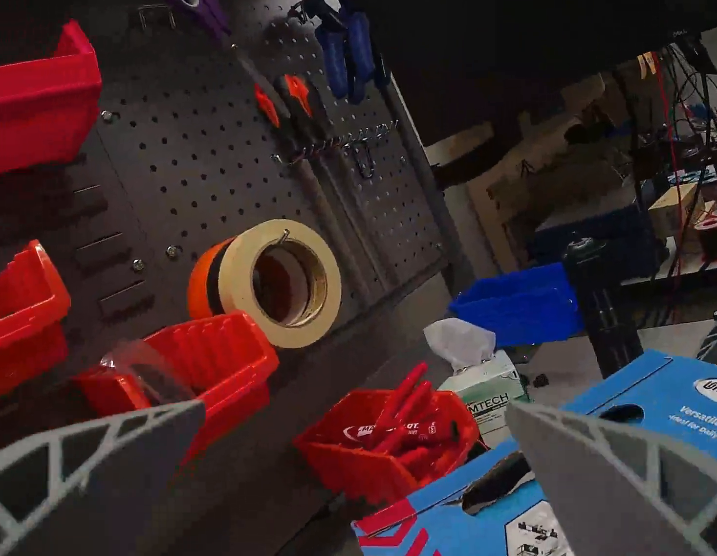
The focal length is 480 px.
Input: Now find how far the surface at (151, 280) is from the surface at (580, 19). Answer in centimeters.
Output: About 52.4 centimeters.
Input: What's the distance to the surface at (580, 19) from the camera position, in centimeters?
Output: It's 47.8 centimeters away.
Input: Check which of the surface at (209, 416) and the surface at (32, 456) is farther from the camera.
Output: I'd go with the surface at (209, 416).
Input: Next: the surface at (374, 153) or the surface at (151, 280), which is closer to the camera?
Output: I'd say the surface at (151, 280).
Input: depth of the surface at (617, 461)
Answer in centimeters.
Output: It's about 7.2 centimeters away.
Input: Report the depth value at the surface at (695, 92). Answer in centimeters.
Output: 164.9 centimeters, roughly.
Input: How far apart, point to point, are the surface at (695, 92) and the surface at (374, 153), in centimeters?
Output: About 165.7 centimeters, straight-line.
